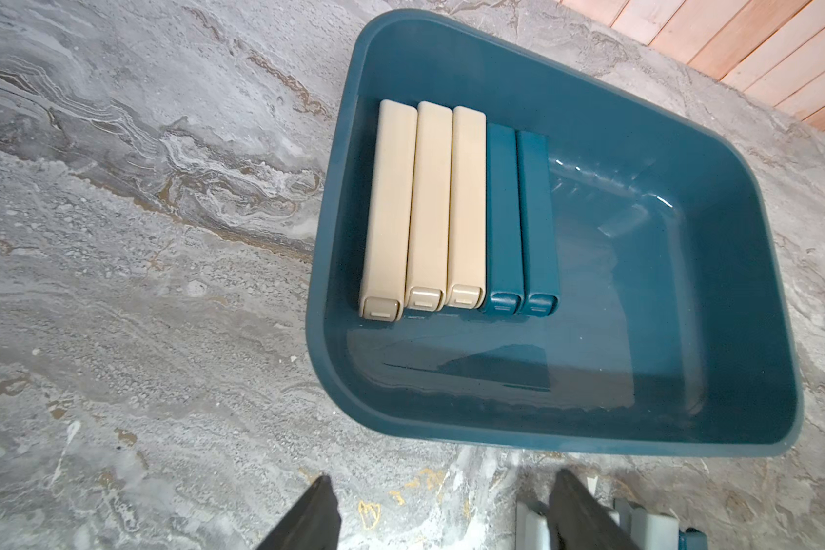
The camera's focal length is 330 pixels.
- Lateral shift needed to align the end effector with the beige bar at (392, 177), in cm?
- 3.5 cm left
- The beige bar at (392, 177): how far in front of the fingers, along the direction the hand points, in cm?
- 16.4 cm
